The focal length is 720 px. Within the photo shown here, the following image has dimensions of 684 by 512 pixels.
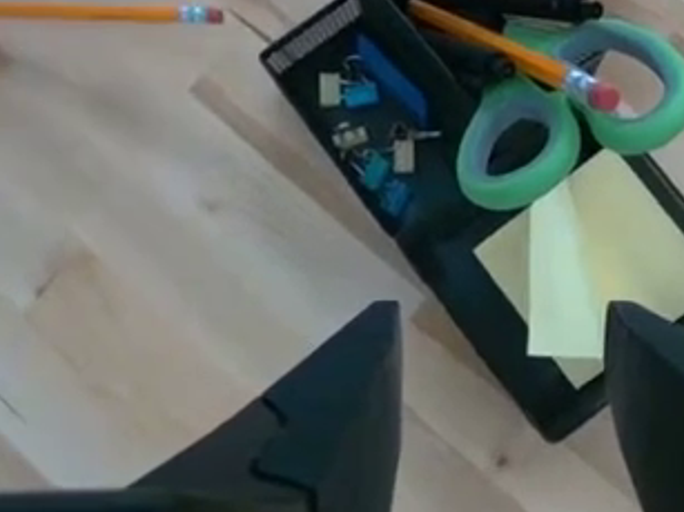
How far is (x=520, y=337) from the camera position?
12.58 inches

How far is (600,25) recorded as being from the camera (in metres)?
0.222

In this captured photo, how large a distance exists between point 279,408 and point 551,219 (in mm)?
231

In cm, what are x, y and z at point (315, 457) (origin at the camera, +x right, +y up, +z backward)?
(-0.2, -1.7, -6.4)

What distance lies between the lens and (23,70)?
1.259 feet

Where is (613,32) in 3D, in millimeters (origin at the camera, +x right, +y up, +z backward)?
(86, 71, -217)

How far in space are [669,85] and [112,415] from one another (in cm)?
28.8

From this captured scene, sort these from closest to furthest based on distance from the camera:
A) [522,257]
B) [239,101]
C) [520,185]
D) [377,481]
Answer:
[377,481], [520,185], [522,257], [239,101]

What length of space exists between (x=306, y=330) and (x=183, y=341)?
0.058 m

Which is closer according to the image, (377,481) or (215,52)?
(377,481)

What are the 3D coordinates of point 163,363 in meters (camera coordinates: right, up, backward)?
(-0.081, -0.050, -0.359)

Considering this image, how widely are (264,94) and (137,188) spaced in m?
0.076

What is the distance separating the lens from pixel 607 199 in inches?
11.83

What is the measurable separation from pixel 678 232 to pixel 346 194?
152 mm

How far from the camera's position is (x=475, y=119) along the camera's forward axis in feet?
0.753

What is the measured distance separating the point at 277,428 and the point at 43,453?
13.14 inches

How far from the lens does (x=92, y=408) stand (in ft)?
1.194

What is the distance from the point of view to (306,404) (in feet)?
0.242

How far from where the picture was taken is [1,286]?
378 millimetres

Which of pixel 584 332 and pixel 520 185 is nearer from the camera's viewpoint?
pixel 520 185

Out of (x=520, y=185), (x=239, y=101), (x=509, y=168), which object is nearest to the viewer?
(x=520, y=185)

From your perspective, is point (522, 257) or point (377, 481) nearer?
point (377, 481)

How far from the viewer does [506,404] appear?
12.88 inches
